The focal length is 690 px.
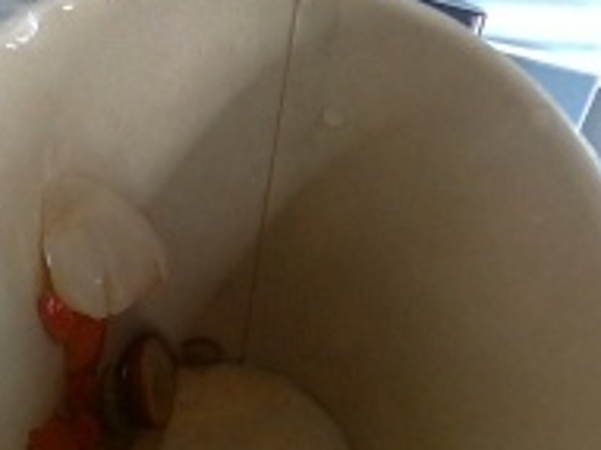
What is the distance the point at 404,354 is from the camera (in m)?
0.108

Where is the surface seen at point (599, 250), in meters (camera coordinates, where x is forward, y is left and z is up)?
(0.080, -0.031, -0.003)

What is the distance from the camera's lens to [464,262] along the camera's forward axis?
96 mm

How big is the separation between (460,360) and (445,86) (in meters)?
0.036

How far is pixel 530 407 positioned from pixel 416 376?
23 millimetres

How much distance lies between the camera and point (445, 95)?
9.4cm

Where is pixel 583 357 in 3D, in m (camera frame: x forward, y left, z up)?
(0.079, -0.029, -0.014)

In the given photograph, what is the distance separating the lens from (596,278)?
80 mm

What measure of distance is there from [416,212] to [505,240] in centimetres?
1.3

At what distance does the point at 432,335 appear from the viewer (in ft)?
0.330

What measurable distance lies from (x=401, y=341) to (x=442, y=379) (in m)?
0.012

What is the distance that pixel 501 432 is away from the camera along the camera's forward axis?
0.285 feet

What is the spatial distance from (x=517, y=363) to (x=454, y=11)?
5.627 feet

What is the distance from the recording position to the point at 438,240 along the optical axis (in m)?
0.098

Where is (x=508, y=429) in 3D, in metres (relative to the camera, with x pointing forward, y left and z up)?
(0.086, -0.024, -0.024)

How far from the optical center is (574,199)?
3.31 inches

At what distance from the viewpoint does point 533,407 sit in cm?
8.3
